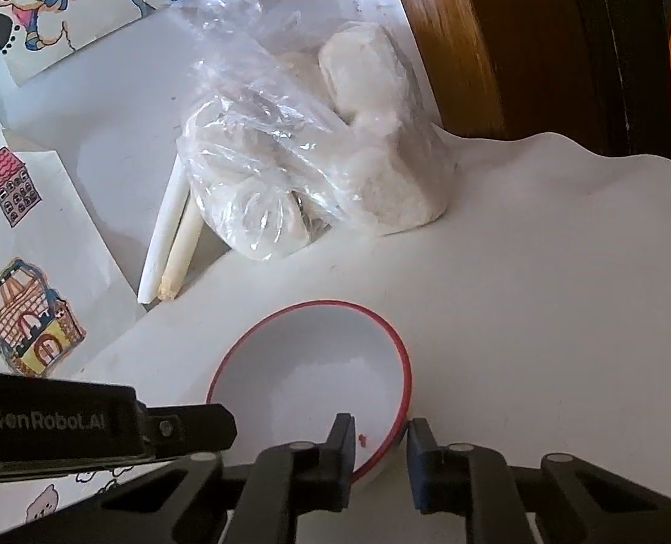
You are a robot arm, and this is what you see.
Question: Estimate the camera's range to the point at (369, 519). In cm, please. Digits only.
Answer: 15.7

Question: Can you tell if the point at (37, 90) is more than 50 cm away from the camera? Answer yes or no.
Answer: no

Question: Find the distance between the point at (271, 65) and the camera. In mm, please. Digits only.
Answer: 281

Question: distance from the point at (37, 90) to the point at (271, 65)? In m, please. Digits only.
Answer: 0.207

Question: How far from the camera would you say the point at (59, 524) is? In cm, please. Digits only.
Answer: 5.4

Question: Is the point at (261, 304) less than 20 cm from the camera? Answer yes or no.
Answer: no

